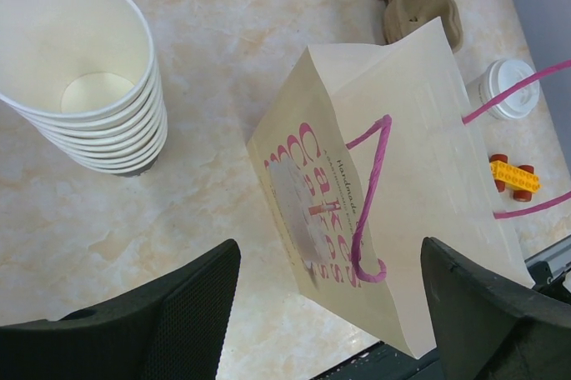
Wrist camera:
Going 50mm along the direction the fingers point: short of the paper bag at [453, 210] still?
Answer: yes
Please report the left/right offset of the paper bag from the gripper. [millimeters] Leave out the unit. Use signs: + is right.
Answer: 93
